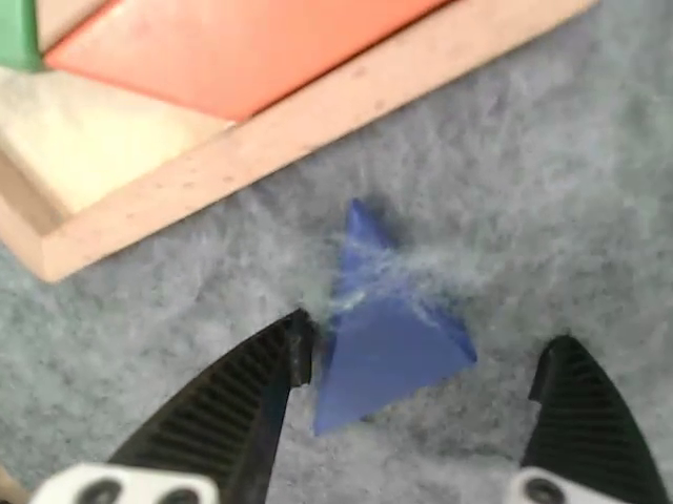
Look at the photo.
**What's the z-distance of the point at column 415, row 33 from the camera?**
Around 2.9 inches.

**Tell me the distance from the viewpoint to the loose blue triangle near column 388, row 336.**
Around 4.4 inches.

**Quick sanity check: the point at column 623, row 487 more than 2 inches out from the camera?**
Yes.

